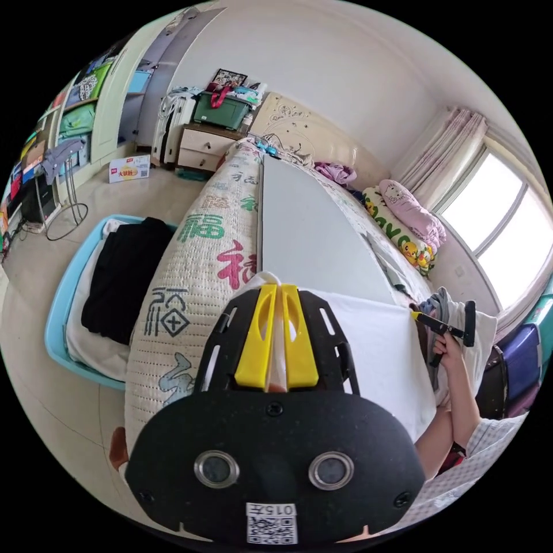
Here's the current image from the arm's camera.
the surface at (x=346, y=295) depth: 37 cm
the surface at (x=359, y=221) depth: 100 cm
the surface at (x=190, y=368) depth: 16 cm
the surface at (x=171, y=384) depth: 14 cm
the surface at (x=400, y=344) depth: 33 cm
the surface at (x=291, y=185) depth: 74 cm
